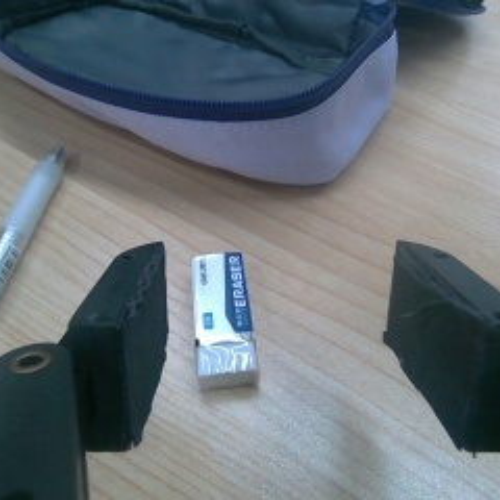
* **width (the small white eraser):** 1.7 centimeters
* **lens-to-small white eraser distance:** 13.6 centimeters
